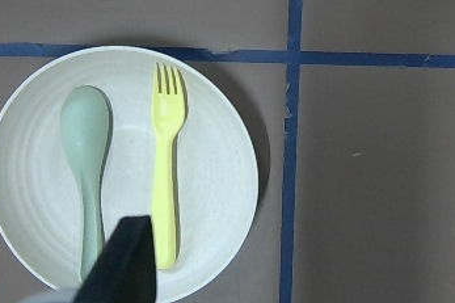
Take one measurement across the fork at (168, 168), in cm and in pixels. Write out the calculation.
True size ≈ 15.5 cm
Edge pixels: (168, 66), (168, 268)
Size in pixels = 268 - 66 = 202 px
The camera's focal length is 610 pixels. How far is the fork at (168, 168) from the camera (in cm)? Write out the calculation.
Depth = focal length * true size / size in pixels = 610 * 15.5 / 202 = 46.8 cm
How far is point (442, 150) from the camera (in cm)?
47.0
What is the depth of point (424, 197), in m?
0.476
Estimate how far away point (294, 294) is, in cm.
48.9
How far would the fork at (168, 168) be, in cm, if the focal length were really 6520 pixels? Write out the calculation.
Depth = focal length * true size / size in pixels = 6520 * 15.5 / 202 = 500.3 cm
